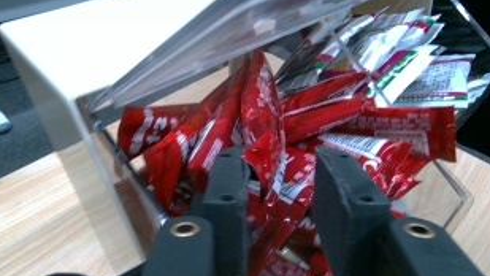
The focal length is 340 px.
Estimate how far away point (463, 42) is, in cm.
24.9
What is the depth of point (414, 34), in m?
0.229
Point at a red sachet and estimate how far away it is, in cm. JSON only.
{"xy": [419, 126], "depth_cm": 15.3}
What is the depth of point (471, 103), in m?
0.196
